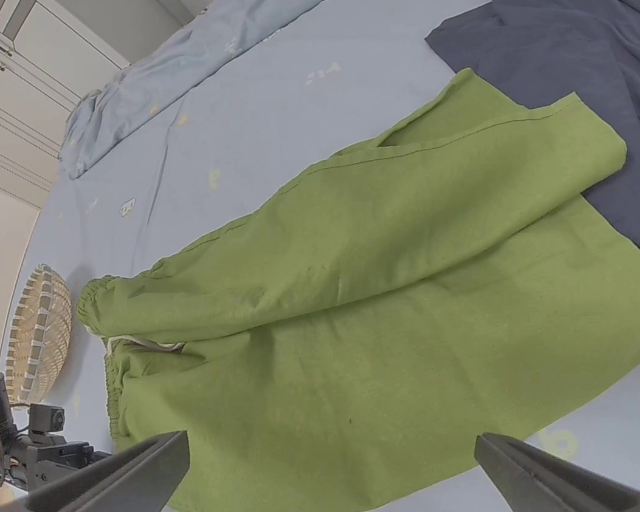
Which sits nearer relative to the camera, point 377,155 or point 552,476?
point 552,476

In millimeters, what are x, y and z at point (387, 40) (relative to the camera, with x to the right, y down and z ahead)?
(85, -279, 362)

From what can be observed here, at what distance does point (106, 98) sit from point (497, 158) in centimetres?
112.1

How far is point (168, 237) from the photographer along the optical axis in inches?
16.03

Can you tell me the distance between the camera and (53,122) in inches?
47.54

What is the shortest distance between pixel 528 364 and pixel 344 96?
329 millimetres

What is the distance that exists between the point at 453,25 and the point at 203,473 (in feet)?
1.690

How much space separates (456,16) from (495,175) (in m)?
0.271

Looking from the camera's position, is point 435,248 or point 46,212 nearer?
point 435,248

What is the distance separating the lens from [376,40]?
1.222 ft

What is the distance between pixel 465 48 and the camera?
0.942ft

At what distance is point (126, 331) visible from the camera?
25.4cm

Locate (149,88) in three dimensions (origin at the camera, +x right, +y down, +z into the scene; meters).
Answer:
(-0.408, -0.408, 0.662)

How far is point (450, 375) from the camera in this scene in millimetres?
184

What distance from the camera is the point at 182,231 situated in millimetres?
396

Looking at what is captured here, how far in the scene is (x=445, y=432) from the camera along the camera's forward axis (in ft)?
0.557

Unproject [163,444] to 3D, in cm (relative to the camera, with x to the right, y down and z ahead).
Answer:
(-4.4, 5.2, 7.3)

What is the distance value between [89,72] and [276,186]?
52.44 inches

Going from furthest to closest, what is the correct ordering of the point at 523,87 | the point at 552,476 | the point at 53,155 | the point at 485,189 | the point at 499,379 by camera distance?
the point at 53,155, the point at 523,87, the point at 485,189, the point at 499,379, the point at 552,476

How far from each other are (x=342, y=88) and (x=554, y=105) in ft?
0.769

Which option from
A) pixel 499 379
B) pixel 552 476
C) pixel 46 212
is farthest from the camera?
pixel 46 212

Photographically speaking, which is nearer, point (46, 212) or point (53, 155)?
point (46, 212)

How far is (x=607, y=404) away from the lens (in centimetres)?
13.3
